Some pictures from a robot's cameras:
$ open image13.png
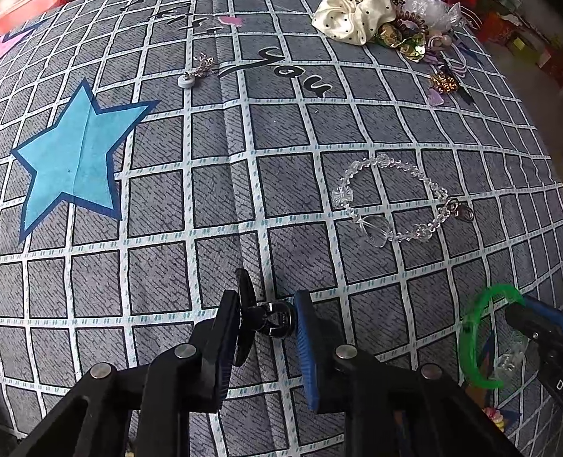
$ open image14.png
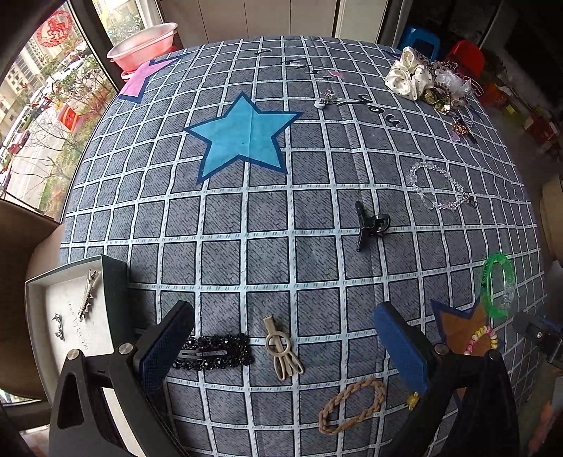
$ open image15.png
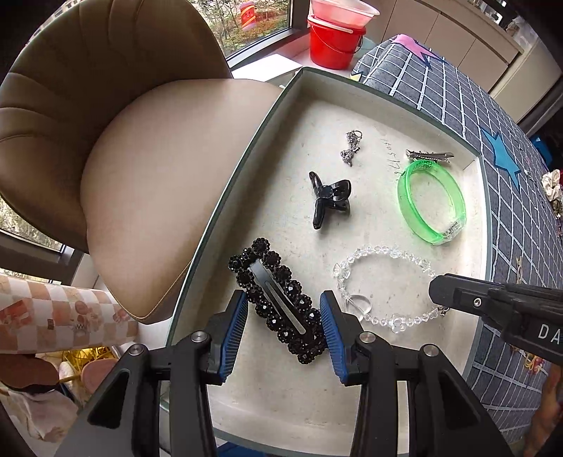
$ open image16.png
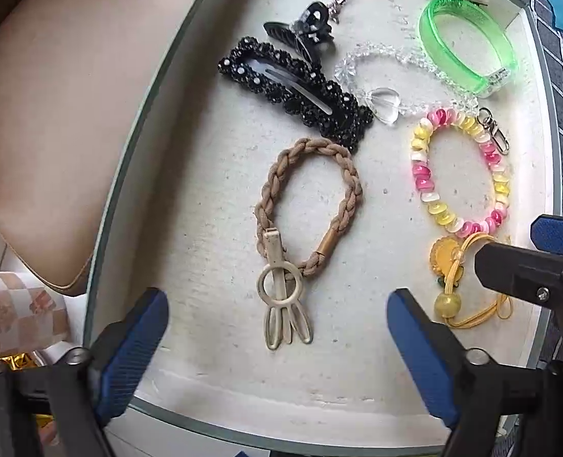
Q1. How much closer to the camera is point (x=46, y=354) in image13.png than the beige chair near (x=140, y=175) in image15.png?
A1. 7.3 inches

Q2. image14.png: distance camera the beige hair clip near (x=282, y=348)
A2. About 6.1 inches

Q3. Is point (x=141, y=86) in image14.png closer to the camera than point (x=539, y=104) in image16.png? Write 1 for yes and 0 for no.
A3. 0

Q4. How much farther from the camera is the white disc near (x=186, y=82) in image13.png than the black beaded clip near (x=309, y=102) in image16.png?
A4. 1.0 inches

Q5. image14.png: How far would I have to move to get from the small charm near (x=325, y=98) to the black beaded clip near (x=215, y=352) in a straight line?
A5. About 11.5 inches

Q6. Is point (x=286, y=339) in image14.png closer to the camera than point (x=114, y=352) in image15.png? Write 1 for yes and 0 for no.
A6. 1

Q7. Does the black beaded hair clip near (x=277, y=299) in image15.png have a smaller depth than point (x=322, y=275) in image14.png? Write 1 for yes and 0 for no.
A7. 1

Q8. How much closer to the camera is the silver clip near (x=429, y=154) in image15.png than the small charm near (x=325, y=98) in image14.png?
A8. 2.1 inches

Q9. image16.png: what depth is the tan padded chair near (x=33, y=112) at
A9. About 10.4 inches

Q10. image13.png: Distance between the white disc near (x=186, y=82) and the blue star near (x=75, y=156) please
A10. About 3.7 inches

